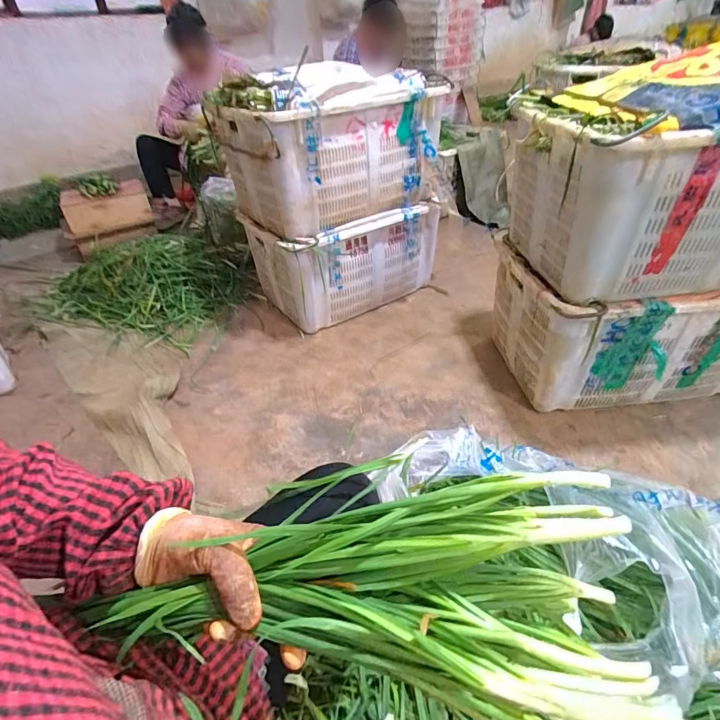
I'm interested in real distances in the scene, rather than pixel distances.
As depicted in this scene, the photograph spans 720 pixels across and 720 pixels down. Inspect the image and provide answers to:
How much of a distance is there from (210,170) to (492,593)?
2.334 meters

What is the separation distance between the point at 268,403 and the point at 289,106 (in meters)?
0.801

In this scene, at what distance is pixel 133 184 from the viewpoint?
2250 mm

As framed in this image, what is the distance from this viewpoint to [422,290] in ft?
5.919

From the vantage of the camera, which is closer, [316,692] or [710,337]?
[316,692]

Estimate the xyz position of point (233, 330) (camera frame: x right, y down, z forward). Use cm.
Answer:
(-47.7, -11.3, 159.1)

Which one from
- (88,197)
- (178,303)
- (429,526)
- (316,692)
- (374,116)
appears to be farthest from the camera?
(88,197)

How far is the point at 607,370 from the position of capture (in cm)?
108.4

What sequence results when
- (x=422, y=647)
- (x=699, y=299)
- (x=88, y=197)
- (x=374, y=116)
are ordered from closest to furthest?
(x=422, y=647) < (x=699, y=299) < (x=374, y=116) < (x=88, y=197)

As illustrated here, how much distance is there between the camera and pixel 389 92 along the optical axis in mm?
1201

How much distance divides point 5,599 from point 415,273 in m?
1.539

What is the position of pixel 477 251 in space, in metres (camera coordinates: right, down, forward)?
(0.555, -0.512, 1.986)

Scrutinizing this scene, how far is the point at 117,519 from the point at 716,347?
4.270 feet

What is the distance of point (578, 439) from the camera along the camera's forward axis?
43.66 inches

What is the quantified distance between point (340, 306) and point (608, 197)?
0.926 meters

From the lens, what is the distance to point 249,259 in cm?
195.6

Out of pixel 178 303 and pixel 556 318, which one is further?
pixel 178 303

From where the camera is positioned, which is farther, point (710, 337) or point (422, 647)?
point (710, 337)

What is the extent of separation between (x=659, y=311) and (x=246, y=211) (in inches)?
47.78

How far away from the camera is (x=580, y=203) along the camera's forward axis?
2.734 feet

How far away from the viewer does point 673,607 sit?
56.4 centimetres

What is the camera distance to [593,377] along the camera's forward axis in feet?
3.622

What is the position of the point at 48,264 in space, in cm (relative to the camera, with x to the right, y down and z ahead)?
(-159.0, -48.7, 215.3)
